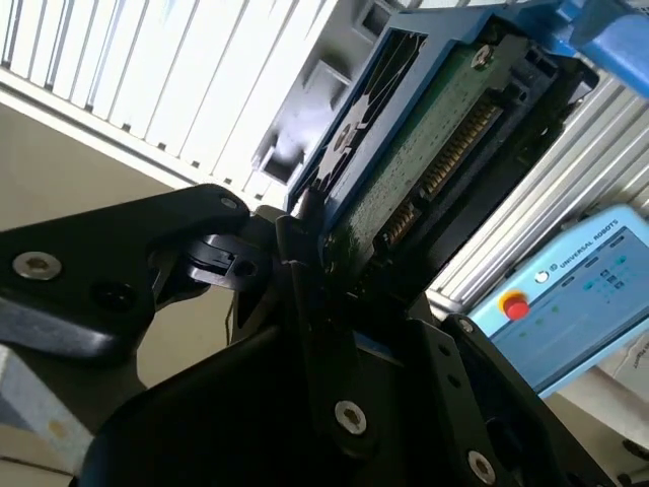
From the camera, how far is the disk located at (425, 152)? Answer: 3.9 inches.
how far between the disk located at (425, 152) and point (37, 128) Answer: 59.6 inches.
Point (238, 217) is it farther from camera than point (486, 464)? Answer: Yes.
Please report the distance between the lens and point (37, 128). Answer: 49.2 inches.
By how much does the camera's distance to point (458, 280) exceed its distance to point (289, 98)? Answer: 5.3 inches.
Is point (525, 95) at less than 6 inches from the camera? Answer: Yes.
